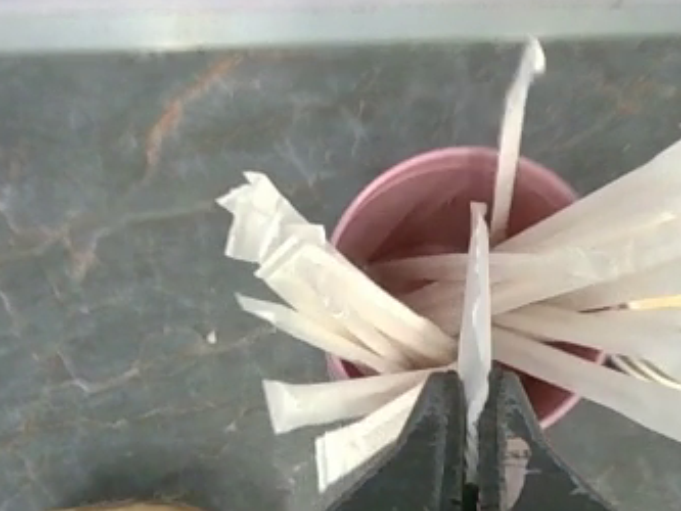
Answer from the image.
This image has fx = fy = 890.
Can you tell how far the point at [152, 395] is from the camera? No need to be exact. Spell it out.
Four hundred fifty millimetres.

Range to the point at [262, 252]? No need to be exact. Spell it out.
Two hundred forty-eight millimetres.

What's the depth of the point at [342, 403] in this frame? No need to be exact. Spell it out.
Two hundred seventy-one millimetres.

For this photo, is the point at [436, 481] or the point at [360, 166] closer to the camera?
The point at [436, 481].

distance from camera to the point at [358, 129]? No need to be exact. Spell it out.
Four hundred seventy-eight millimetres.

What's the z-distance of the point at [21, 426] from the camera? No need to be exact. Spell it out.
Four hundred forty-eight millimetres.

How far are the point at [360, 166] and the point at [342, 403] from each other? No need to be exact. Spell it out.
Two hundred twenty-two millimetres.

